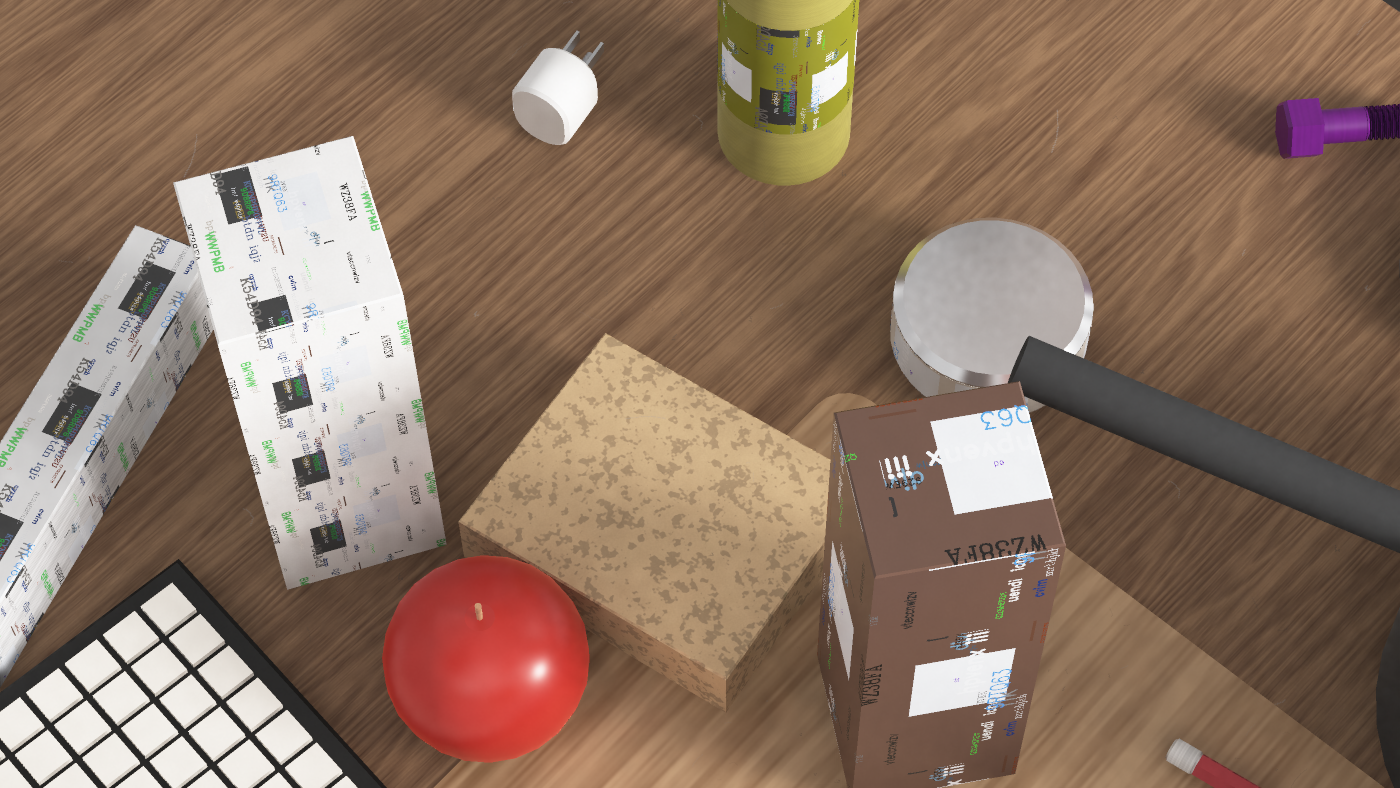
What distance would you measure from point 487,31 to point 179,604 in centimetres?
32.2

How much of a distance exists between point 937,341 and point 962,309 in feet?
0.063

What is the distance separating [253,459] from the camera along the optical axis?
1141mm

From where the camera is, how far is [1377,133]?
1.334 meters

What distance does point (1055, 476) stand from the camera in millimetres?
1264

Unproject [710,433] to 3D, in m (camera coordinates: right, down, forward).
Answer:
(0.004, 0.016, 1.236)

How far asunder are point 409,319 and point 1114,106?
33.4cm

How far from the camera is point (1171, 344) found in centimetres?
129.6

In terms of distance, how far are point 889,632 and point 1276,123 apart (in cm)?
40.5

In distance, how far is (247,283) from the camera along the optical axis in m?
1.079

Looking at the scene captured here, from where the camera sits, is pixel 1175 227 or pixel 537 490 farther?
pixel 1175 227

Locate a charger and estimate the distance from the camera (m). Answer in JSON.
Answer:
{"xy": [557, 93], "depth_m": 1.319}

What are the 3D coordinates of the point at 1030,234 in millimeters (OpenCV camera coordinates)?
(142, -68, 1283)

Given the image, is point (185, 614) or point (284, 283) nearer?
point (284, 283)

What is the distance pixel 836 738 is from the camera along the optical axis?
3.946 feet

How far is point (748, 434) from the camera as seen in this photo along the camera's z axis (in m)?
1.236

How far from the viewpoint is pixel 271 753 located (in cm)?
118.5
